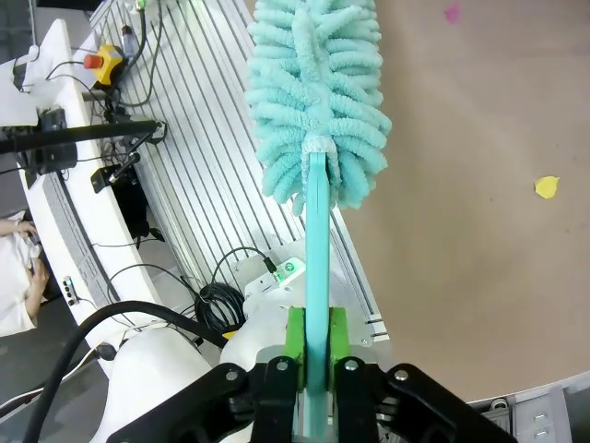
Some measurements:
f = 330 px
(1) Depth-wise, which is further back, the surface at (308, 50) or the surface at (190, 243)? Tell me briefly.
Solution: Probably the surface at (190, 243).
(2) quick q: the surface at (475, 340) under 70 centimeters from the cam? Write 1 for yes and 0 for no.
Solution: 1
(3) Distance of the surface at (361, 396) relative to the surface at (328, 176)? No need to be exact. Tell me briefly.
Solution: 9 centimeters
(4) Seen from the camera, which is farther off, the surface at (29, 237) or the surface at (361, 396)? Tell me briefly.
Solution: It would be the surface at (29, 237).
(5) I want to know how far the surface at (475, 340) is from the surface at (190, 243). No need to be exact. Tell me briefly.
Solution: ~61 centimeters
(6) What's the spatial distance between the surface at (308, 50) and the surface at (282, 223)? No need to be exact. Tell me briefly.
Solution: Close to 50 centimeters.
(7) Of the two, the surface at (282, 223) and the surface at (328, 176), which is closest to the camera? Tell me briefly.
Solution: Pretty sure it's the surface at (328, 176).
